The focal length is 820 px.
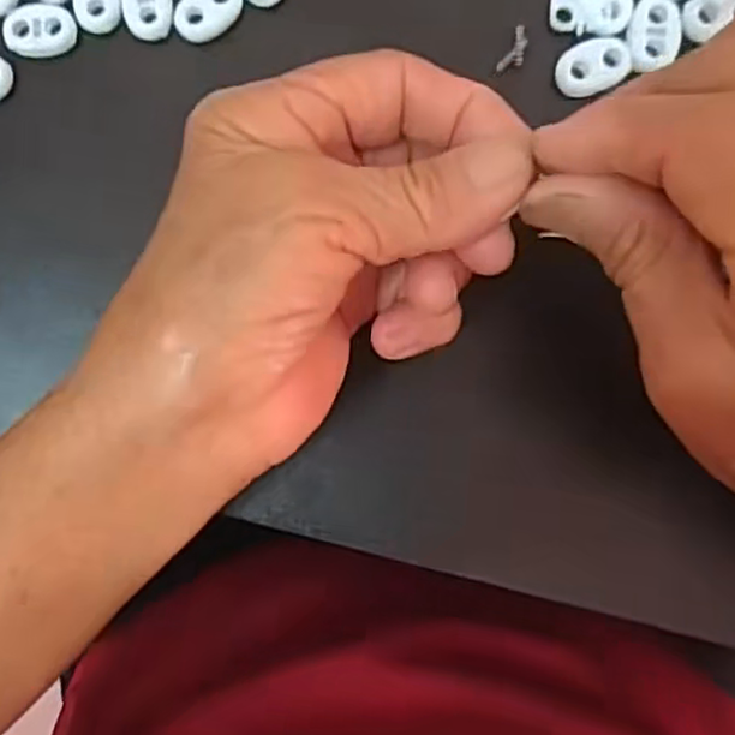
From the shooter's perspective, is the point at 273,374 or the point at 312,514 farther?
the point at 312,514

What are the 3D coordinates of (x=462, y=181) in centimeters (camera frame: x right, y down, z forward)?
(2.1, -4.3, 19.0)

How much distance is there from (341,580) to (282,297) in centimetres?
22.1

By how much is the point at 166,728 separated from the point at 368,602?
0.095 meters

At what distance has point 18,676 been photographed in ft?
0.707

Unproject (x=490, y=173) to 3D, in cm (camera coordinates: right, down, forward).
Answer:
(2.8, -4.5, 19.2)

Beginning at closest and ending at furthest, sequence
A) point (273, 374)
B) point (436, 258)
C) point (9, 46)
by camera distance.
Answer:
point (273, 374) < point (436, 258) < point (9, 46)

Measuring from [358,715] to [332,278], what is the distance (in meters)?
0.168

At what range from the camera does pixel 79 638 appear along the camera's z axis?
22.0 centimetres

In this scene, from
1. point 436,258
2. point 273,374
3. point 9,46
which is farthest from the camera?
point 9,46

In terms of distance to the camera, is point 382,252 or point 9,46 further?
point 9,46

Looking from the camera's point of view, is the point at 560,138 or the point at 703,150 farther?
the point at 560,138

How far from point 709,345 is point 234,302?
95 mm

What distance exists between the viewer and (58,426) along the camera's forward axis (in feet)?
0.589

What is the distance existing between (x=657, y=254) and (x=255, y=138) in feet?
0.301

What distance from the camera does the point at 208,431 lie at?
0.180 meters

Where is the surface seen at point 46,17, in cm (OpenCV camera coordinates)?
(-10.0, -10.9, 24.3)

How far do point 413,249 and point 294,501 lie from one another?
3.82 inches

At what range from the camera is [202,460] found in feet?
0.606

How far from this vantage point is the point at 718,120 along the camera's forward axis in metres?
0.155

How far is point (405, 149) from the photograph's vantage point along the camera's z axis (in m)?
0.217

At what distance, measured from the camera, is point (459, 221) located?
19.0 cm

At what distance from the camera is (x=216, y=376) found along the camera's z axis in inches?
6.81
